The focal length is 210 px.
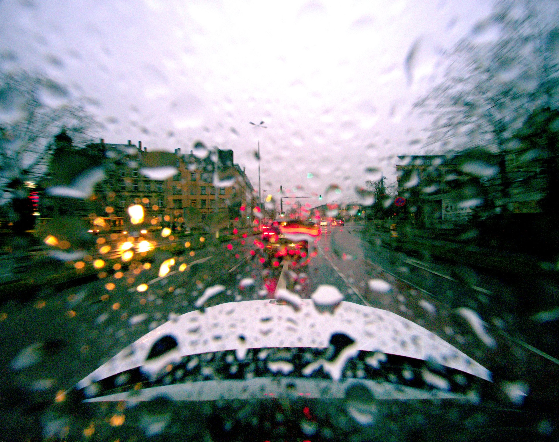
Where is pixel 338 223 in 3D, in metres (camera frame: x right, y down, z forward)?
(12.87, 0.95, 49.04)

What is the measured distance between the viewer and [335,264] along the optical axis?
7.37 meters

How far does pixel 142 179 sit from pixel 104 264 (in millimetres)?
52708

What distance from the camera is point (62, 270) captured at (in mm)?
6201

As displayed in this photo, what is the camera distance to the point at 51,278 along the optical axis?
4.95 meters

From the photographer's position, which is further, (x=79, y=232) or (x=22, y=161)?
(x=79, y=232)

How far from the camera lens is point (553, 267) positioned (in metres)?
5.88

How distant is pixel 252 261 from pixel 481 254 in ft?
29.5

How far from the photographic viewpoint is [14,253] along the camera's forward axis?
14318mm

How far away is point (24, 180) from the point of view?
59.6ft

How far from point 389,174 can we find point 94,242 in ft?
90.1

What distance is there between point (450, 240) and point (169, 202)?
54186 mm

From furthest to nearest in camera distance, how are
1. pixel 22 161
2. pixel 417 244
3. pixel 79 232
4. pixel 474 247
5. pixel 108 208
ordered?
pixel 108 208 > pixel 79 232 > pixel 22 161 > pixel 417 244 > pixel 474 247

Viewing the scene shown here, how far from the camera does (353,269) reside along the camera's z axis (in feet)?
21.4

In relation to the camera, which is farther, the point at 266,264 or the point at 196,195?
the point at 196,195

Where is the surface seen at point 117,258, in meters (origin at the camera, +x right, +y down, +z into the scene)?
(-5.96, 1.38, 7.52)

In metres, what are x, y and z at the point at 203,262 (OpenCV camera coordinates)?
(-2.95, 1.57, 7.75)

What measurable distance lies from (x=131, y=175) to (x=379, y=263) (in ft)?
193

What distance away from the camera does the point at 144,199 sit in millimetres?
50178

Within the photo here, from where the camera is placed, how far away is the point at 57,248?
16672mm

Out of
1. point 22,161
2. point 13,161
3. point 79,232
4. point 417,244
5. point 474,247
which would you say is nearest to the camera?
point 474,247

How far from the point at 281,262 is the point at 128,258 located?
216 inches

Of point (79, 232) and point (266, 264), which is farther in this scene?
point (79, 232)
